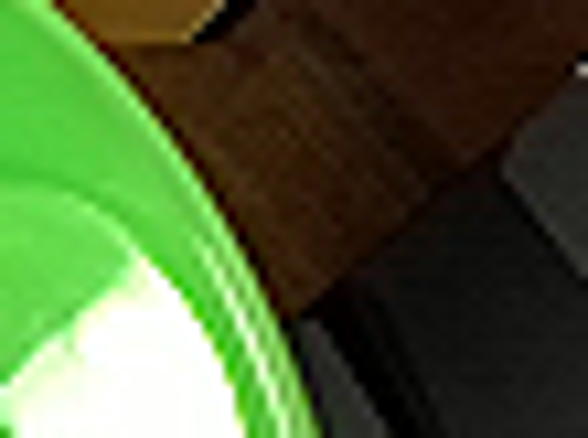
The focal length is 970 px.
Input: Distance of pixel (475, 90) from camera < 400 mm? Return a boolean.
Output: false
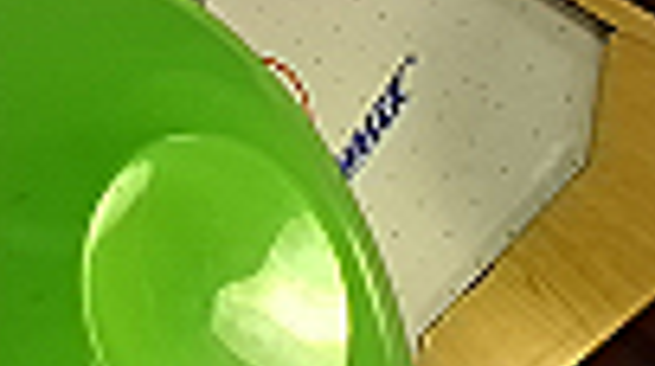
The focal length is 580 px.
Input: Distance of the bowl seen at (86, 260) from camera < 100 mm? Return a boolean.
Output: false
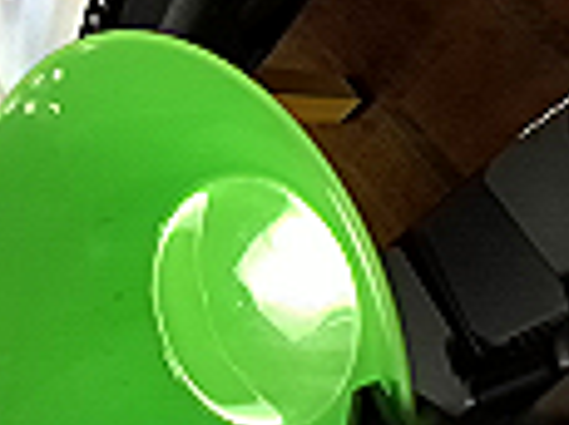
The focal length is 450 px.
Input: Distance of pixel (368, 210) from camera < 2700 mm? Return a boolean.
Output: true
